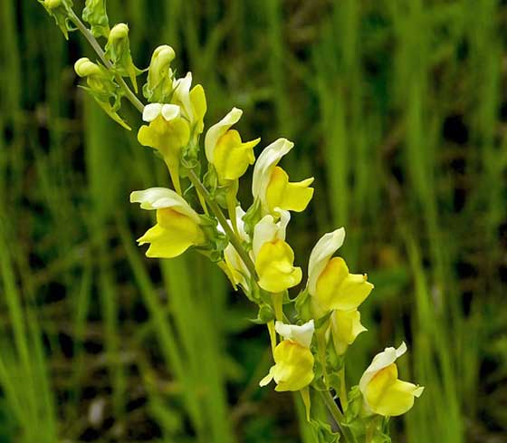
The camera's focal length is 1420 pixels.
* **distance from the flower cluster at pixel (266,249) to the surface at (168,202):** 3.3 cm
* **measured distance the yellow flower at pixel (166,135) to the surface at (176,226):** 2.6 cm
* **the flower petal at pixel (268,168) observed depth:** 41.0 cm
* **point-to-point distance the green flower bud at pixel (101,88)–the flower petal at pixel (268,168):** 5.3 cm
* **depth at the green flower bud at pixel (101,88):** 39.7 cm
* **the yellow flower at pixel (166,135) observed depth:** 38.9 cm
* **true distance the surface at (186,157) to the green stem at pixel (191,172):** 0.5 cm
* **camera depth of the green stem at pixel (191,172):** 39.2 cm
